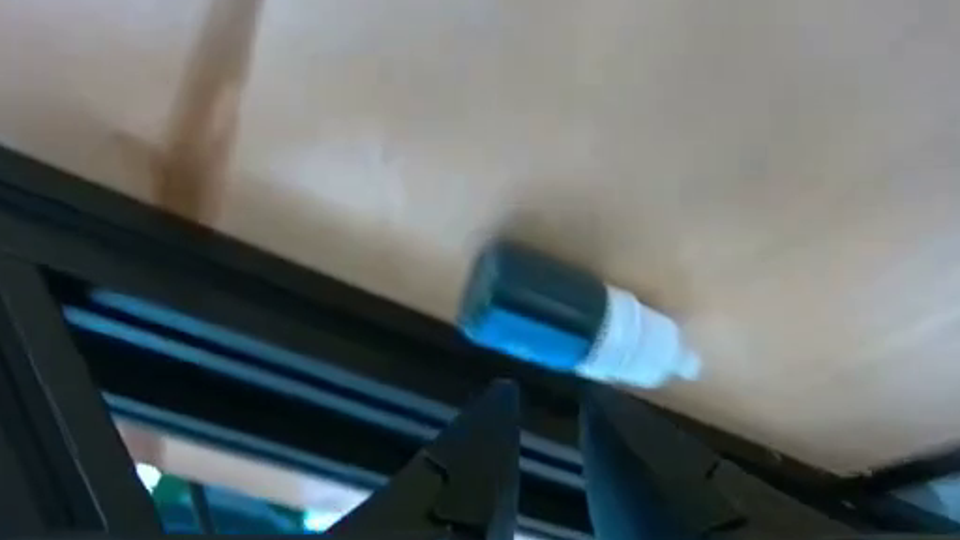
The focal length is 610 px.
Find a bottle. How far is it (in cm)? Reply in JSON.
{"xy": [542, 314], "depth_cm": 12.2}
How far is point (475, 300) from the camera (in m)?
0.124
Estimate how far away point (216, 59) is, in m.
0.091
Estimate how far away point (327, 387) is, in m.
0.139
